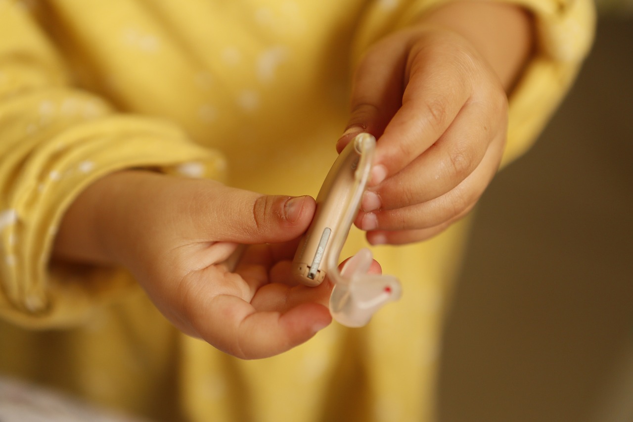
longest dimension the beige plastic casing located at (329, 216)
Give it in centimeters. 3.3 cm
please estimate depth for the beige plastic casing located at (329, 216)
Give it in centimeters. 15.7 cm
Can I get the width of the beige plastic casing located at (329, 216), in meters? 0.008 m
